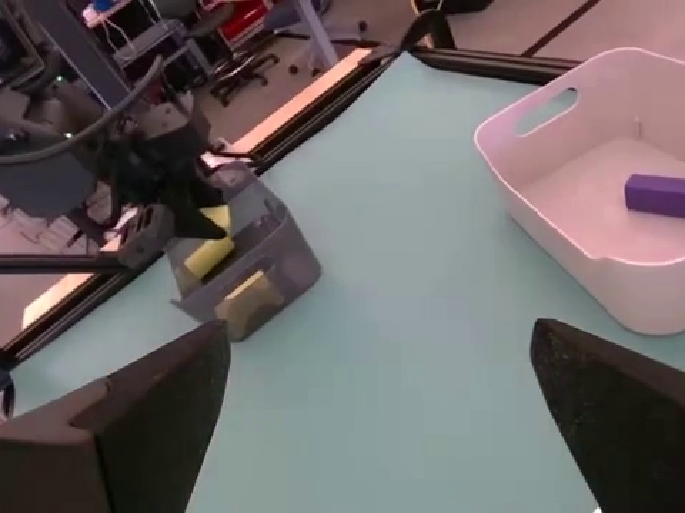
The spot at <233, 478> appears at a camera distance of 34.9 cm.
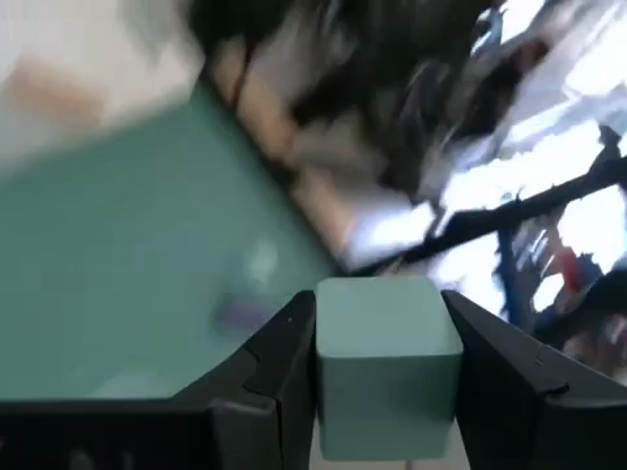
The spot at <495, 432> appears at a camera distance of 7.0 cm.
